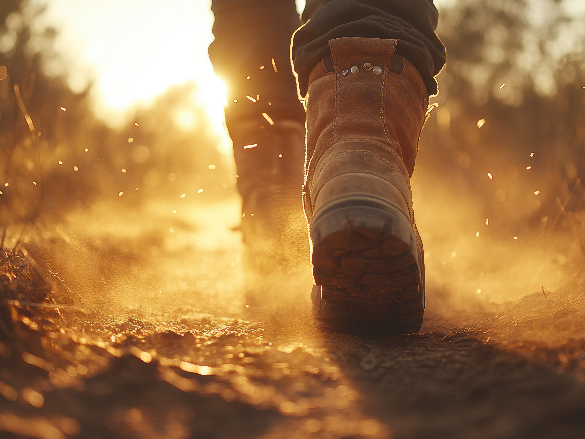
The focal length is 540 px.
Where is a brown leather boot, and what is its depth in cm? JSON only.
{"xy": [364, 188], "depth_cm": 49.1}
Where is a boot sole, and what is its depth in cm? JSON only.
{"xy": [367, 269], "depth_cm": 46.8}
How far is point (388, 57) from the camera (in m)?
0.563
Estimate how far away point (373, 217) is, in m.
0.452
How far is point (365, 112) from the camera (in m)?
0.569
